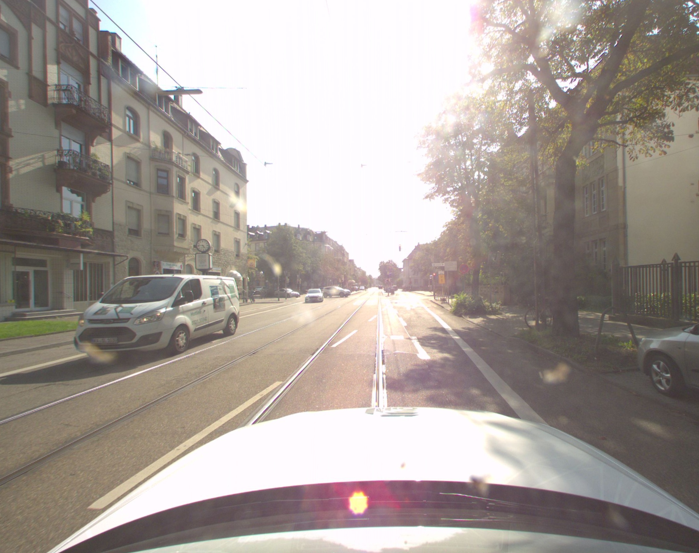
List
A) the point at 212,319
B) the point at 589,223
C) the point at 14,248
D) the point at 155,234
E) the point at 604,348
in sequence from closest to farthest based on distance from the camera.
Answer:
1. the point at 604,348
2. the point at 212,319
3. the point at 14,248
4. the point at 589,223
5. the point at 155,234

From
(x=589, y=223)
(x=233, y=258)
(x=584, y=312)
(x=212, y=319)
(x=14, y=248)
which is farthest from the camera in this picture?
(x=233, y=258)

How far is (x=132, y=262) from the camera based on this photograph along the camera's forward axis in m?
25.0

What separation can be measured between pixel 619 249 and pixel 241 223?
3893 cm

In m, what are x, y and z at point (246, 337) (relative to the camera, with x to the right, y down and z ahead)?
(-3.17, 1.92, 10.59)

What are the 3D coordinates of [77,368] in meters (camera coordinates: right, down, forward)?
(-5.51, 1.88, 7.29)

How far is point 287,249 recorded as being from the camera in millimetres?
61864

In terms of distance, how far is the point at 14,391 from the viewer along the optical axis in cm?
572

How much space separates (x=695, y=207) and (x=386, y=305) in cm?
2082

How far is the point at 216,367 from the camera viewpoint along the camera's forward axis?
664 centimetres

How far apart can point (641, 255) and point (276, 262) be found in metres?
52.0

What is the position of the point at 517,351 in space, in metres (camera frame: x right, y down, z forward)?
(4.07, 1.80, 7.29)

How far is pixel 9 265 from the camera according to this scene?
17.1m

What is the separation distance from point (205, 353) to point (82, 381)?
237 centimetres

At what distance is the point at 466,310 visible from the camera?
1672cm

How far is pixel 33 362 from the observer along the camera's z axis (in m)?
8.20

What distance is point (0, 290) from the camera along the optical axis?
19.8 meters

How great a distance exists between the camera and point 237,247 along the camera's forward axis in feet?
136

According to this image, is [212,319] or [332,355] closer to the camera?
[332,355]

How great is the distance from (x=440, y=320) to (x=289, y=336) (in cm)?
733

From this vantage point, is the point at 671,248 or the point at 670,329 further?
the point at 671,248

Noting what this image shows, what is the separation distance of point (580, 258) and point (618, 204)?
4067 millimetres

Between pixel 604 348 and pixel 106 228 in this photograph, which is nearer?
pixel 604 348
